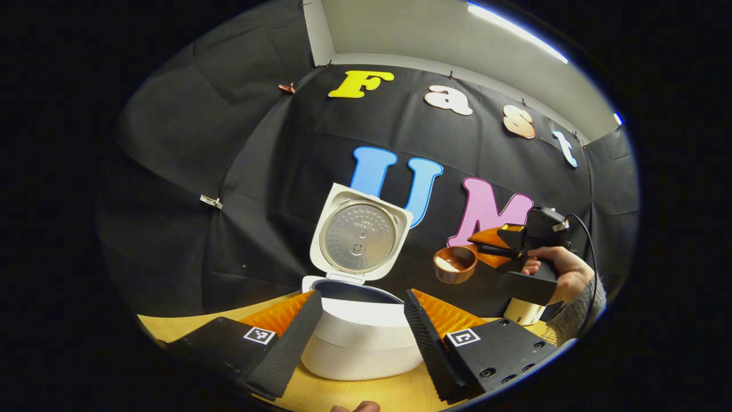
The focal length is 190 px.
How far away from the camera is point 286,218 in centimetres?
67.5

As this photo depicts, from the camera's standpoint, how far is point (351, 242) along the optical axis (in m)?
0.47

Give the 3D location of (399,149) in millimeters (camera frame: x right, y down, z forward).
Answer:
(124, -255, 635)

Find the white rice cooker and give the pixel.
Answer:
(360, 337)

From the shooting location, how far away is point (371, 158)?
636mm

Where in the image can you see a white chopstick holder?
[523,312]

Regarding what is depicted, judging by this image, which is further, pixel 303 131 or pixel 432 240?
pixel 303 131

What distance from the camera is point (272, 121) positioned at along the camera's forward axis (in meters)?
0.70

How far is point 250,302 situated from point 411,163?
2.987 ft

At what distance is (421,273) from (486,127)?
759mm

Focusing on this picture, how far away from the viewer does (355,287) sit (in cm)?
41.8

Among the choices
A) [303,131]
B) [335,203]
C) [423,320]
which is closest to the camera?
[423,320]

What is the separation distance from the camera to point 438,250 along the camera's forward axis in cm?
59.8

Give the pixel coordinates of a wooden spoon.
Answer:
(456, 264)

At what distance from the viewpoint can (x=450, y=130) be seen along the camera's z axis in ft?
2.07

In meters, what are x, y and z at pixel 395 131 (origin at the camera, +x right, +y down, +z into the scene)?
(0.117, -0.351, 0.654)

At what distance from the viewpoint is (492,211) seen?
55.8 centimetres

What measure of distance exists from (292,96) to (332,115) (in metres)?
0.34

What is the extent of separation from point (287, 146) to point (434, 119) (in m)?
0.65

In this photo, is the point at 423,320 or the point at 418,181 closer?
the point at 423,320
